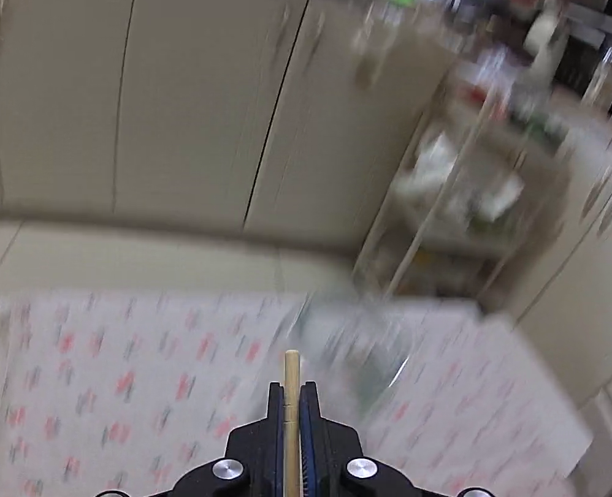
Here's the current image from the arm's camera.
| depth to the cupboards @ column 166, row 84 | 78.0cm |
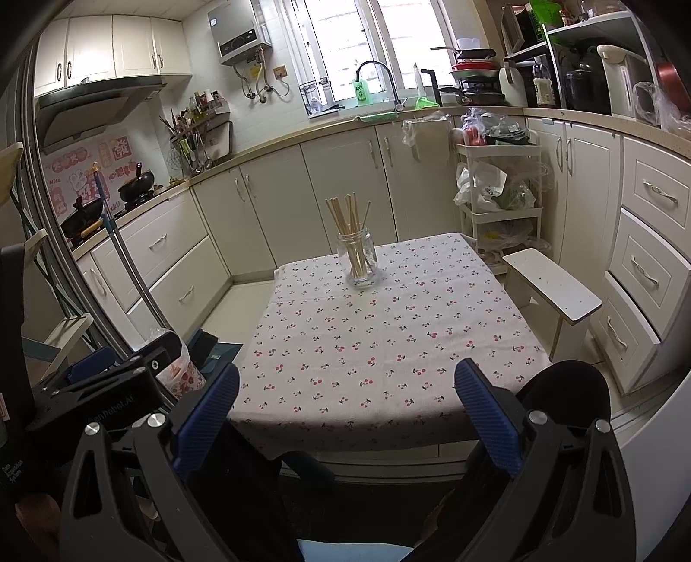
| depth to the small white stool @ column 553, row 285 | 64.5cm |
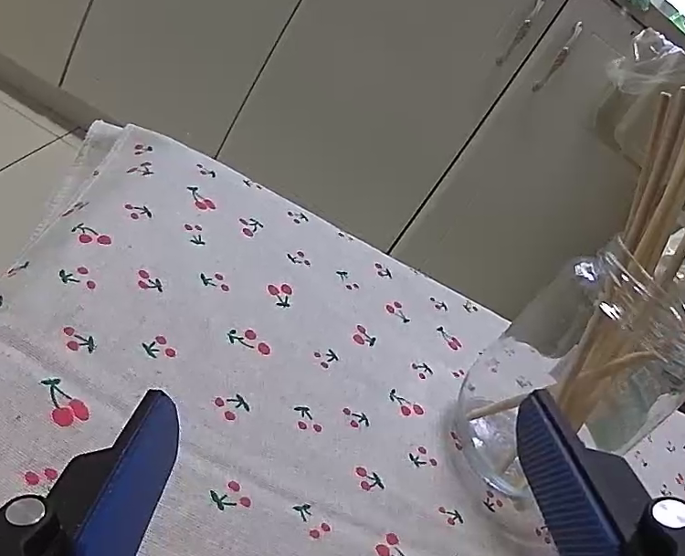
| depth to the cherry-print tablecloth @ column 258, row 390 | 21.5cm |
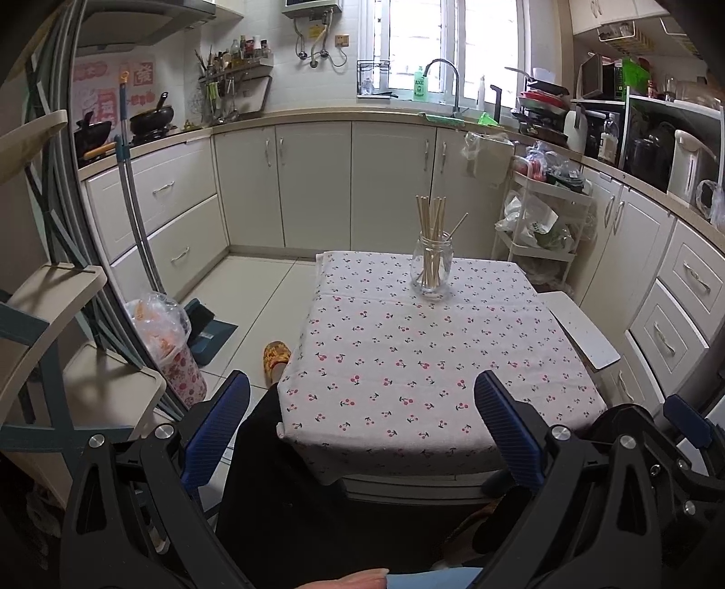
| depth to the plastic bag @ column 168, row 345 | 62.7cm |
